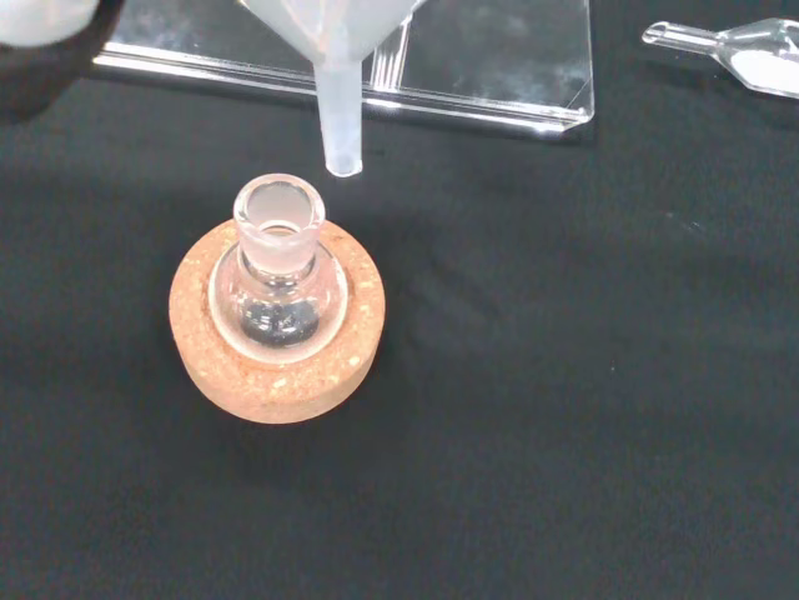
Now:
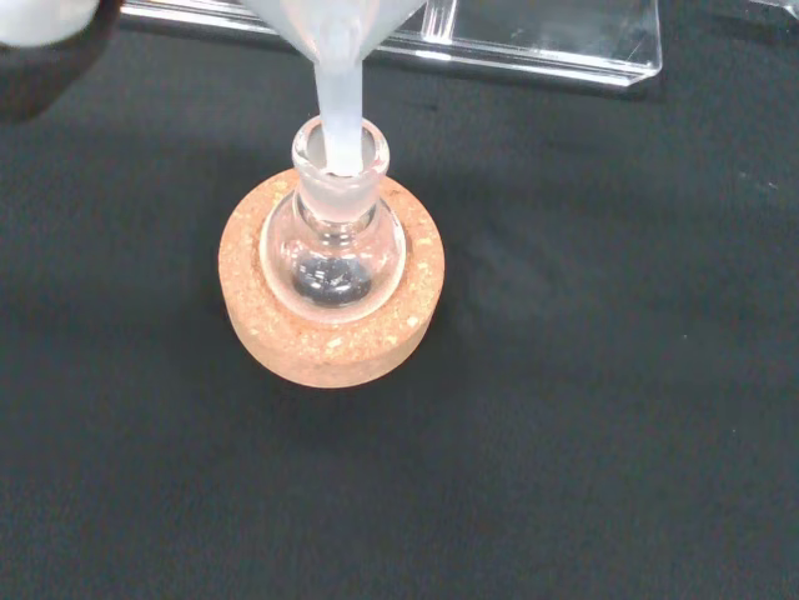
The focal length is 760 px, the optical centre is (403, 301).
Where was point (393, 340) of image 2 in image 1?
[336, 379]
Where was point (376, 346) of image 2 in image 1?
[319, 386]
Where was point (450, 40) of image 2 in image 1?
[397, 89]
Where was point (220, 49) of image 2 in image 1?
[174, 97]
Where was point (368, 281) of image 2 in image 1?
[313, 323]
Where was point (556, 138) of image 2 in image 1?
[494, 181]
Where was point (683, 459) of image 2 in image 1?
[609, 486]
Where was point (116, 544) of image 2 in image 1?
[70, 578]
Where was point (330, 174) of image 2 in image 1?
[269, 233]
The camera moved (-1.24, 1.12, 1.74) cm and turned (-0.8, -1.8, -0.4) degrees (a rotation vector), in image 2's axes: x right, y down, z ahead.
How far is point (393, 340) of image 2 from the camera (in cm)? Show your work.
In image 1: (336, 379)
Lens distortion: small
Corrected for the turn = (336, 379) rotated by (0.8, 1.8, 0.4) degrees = (360, 368)
Disparity in x = 360 - 393 = -33 px
Pixels from centre = 360 - 403 = -43 px
Depth = (focal length × move right - pixels from centre × move ahead) / disparity = (760 × (-1.24) - (-43) × 1.74) / (-33) = (-942.4 - (-74.82)) / (-33) = -867.58 / (-33) = 26.3 cm
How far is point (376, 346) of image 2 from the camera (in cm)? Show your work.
In image 1: (319, 386)
Lens distortion: small
Corrected for the turn = (319, 386) rotated by (0.8, 1.8, 0.4) degrees = (343, 375)
Disparity in x = 343 - 376 = -33 px
Pixels from centre = 343 - 403 = -60 px
Depth = (focal length × move right - pixels from centre × move ahead) / disparity = (760 × (-1.24) - (-60) × 1.74) / (-33) = (-942.4 - (-104.4)) / (-33) = -838 / (-33) = 25.4 cm
